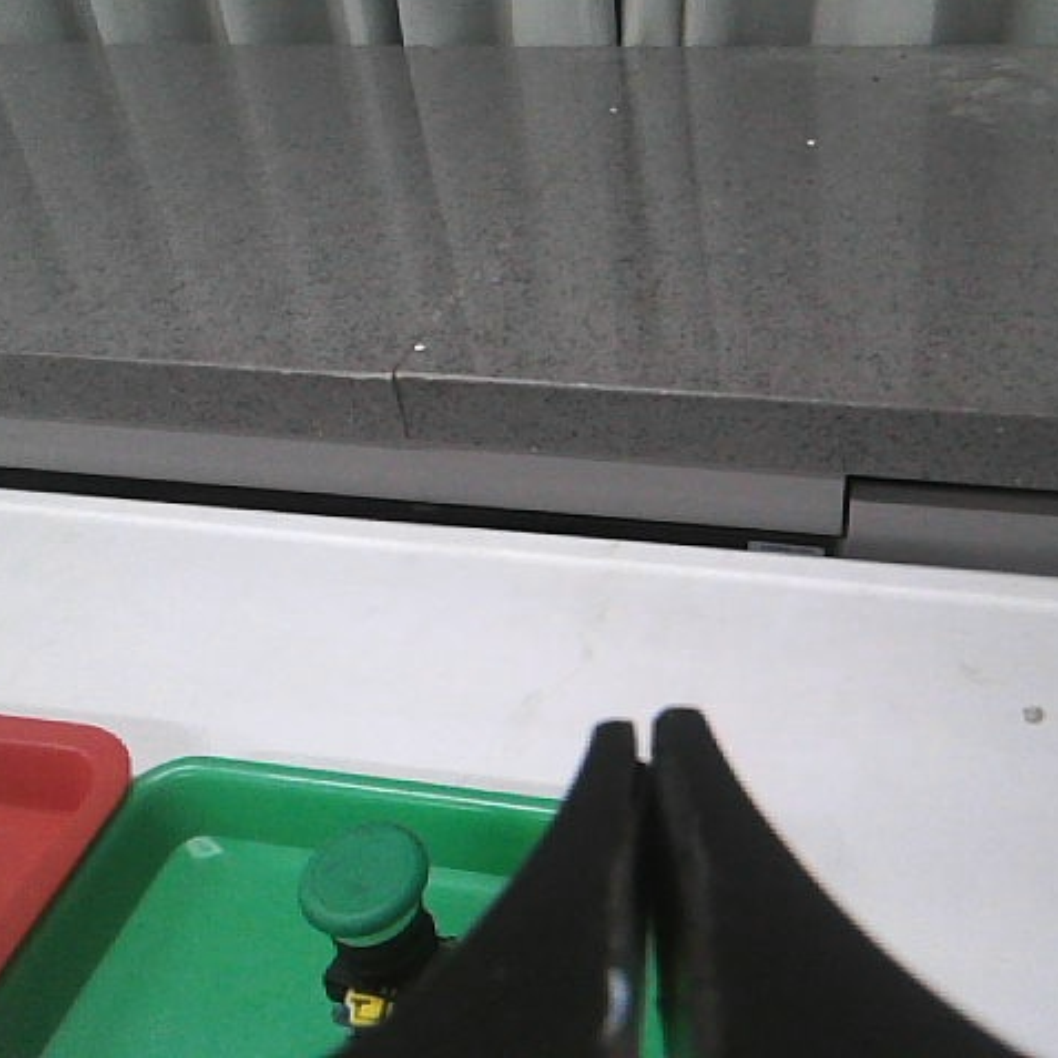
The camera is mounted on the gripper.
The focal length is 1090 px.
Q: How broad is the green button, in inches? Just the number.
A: 1.4
